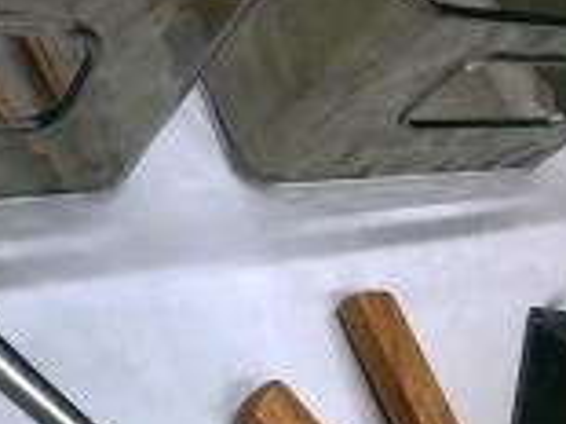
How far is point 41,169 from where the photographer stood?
0.609 ft

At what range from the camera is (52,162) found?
18.5cm

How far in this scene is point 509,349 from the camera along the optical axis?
268 mm

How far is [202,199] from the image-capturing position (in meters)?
0.228

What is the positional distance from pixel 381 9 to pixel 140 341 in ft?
0.316

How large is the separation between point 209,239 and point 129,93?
61mm

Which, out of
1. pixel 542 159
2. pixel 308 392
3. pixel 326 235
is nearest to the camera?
pixel 308 392

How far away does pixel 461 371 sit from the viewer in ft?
0.819

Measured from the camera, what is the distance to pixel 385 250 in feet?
0.851

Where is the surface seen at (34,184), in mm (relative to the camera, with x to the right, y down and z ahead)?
(-61, -7, 190)

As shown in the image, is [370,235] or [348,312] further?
[370,235]

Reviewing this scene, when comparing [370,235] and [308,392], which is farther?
[370,235]

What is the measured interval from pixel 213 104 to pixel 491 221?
4.48 inches

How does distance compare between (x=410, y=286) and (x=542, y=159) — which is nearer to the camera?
(x=410, y=286)

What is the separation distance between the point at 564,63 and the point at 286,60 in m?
0.083

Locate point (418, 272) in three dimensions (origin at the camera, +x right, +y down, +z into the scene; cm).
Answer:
(4.2, 2.0, 26.3)

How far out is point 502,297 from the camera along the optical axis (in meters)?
0.280

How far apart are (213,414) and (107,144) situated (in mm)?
71

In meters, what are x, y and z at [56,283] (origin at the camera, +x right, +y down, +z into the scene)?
(-0.055, 0.017, 0.187)

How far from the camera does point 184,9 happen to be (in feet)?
0.511

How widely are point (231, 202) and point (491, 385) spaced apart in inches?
3.92

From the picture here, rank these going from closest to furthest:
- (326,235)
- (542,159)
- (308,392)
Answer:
(308,392)
(326,235)
(542,159)

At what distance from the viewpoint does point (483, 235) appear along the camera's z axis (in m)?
0.293
